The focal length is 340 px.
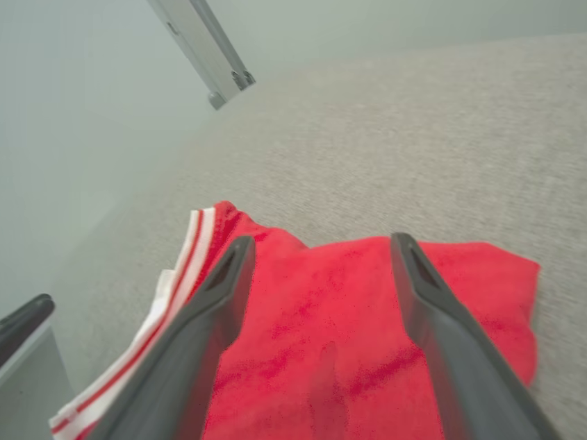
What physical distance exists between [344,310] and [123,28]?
1007 millimetres

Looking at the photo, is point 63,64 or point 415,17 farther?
point 63,64

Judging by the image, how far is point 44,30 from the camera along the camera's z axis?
0.76 meters

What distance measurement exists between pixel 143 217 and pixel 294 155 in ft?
0.68

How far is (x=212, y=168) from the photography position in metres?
0.40

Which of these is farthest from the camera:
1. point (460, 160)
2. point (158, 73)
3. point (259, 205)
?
point (158, 73)

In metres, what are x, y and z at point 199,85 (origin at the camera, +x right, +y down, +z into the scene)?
(-0.291, -0.419, 1.075)

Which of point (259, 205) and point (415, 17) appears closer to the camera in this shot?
point (259, 205)

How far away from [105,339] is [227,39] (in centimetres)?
101.1

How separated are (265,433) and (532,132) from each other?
223 mm

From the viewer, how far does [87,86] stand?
2.772ft

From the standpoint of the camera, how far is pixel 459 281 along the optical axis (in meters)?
0.14

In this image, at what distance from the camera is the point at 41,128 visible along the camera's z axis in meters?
0.78

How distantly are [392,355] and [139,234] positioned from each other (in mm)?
331

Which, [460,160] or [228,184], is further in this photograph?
[228,184]

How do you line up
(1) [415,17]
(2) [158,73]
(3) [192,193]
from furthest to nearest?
(2) [158,73] → (1) [415,17] → (3) [192,193]

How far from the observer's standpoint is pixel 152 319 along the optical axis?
0.24 meters

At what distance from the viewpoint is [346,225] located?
0.754 feet

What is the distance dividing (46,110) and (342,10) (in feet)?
2.29

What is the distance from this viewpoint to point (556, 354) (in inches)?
5.00

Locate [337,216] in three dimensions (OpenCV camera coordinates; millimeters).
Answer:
(31, -2, 240)

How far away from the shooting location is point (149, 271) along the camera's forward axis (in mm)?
327

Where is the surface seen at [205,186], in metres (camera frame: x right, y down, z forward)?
(-0.094, -0.036, 0.378)
